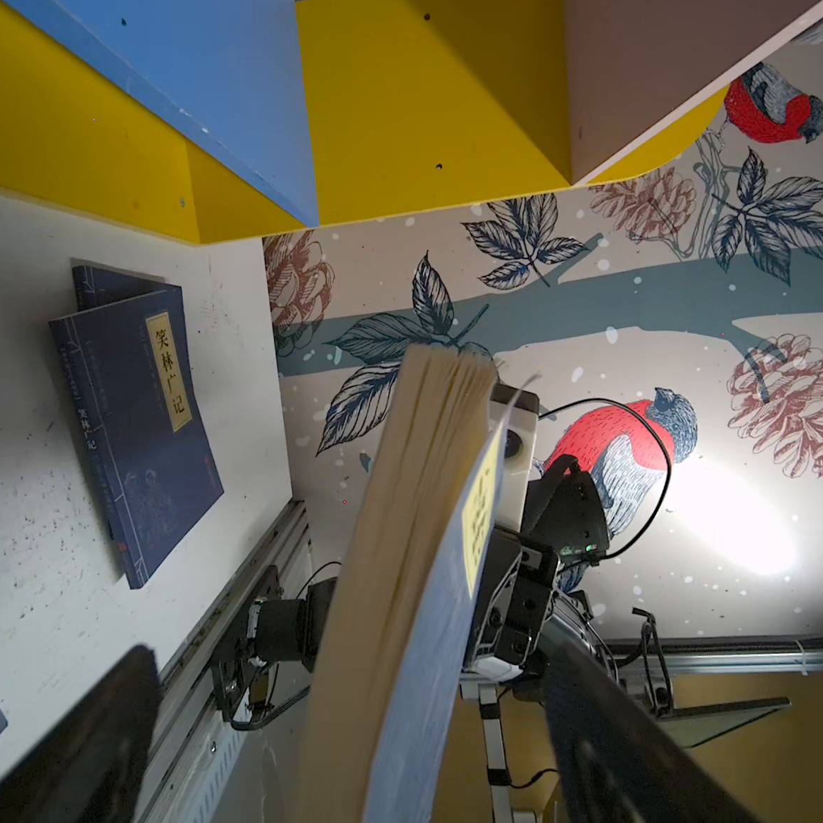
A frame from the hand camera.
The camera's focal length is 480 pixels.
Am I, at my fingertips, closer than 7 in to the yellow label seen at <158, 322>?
Nope.
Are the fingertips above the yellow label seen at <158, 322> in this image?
Nope.
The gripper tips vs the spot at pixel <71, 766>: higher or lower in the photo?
Higher.
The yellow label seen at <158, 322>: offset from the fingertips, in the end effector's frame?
6.0 in left; 1.6 in down; 12.3 in forward.
